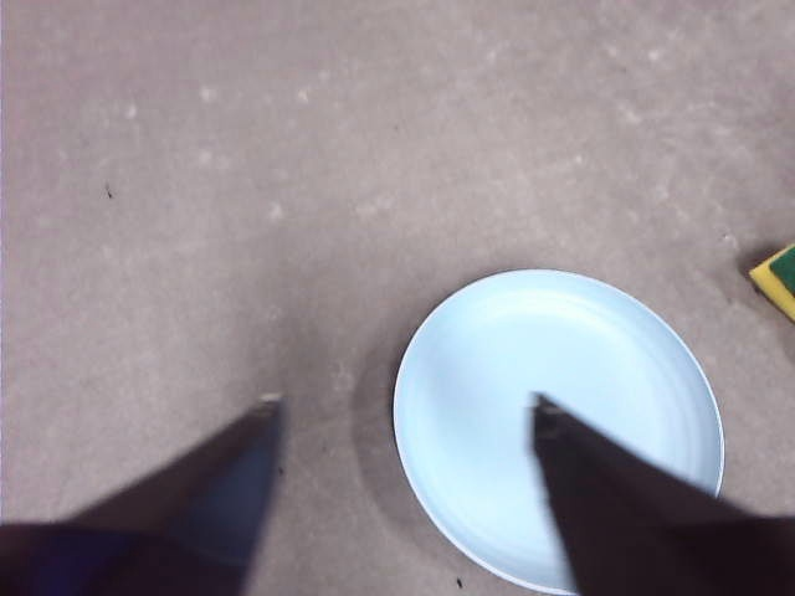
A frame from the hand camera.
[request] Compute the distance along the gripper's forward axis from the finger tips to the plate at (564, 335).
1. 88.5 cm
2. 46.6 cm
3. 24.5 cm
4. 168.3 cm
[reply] 3
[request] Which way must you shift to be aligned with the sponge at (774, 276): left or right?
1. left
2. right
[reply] 2
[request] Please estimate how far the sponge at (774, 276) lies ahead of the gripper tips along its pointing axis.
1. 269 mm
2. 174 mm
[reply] 1
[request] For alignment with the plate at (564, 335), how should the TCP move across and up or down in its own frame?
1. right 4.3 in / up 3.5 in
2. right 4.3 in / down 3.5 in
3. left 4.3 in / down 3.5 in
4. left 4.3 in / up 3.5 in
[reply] 2
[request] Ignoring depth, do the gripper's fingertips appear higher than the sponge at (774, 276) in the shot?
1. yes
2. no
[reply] 2
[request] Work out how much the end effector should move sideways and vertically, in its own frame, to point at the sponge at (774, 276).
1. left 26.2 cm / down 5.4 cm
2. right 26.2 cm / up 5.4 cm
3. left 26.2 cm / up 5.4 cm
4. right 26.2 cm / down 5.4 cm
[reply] 4
